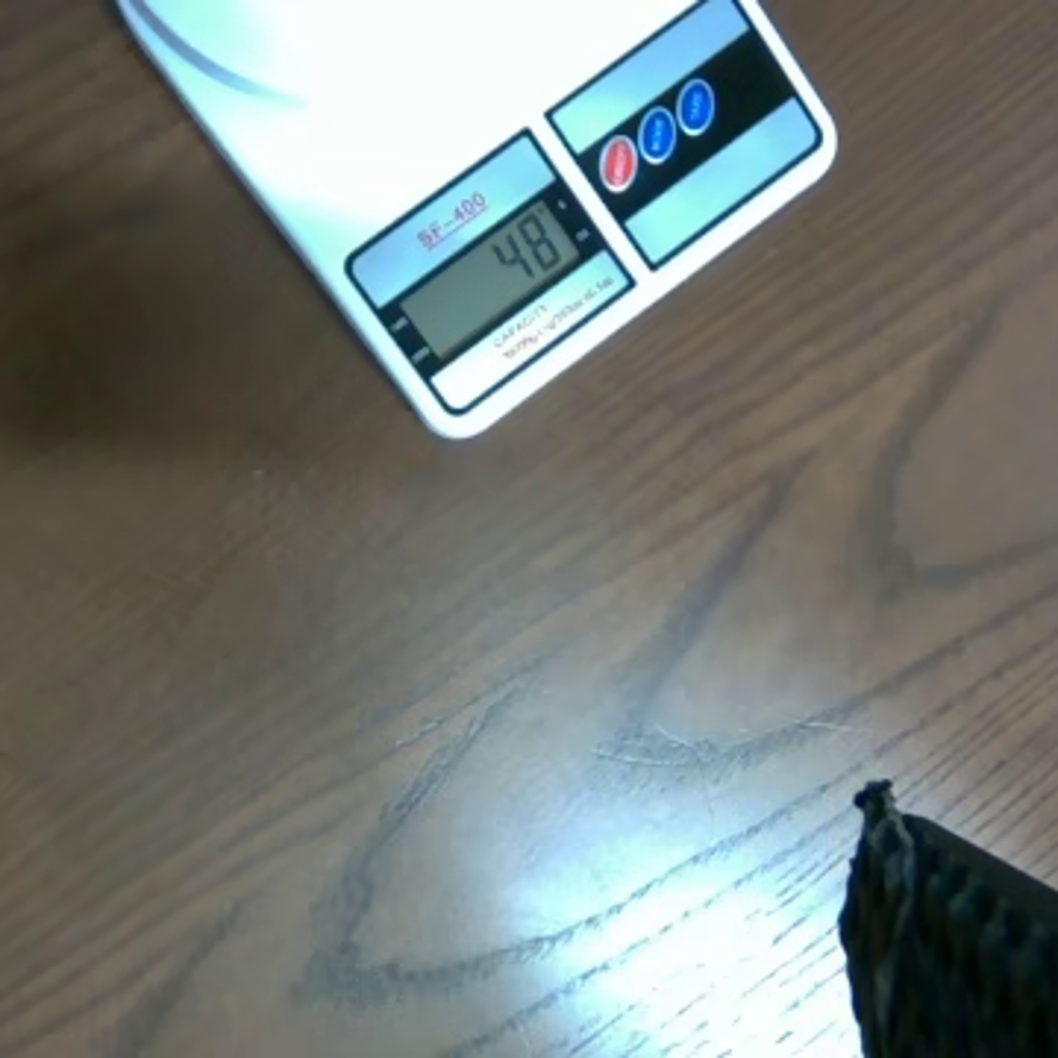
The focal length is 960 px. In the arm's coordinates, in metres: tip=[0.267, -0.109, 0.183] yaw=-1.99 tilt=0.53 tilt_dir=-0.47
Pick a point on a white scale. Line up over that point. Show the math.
White scale: pixel (509, 157)
Where the gripper would land: (381, 692)
Offset right in the image: about 0.034 m
Offset up in the image: about 0.154 m
Image right, in the arm's axes = (cos(yaw), sin(yaw)) = (cos(-1.99), sin(-1.99)) = (-0.407, -0.913)
Image up, in the arm's axes = (-sin(yaw), cos(yaw)) = (0.913, -0.407)
Move = offset right * image right + offset up * image up = 0.034 * (-0.407, -0.913) + 0.154 * (0.913, -0.407) = (0.127, -0.094) m
Goal = tip + move = (0.267, -0.109) + (0.127, -0.094) = (0.394, -0.203) m
Length of the move = sqrt(0.127^2 + (-0.094)^2) = 0.158 m
Lined up to begin with (within 0.02 m)? 0.158 >= 0.02, so no
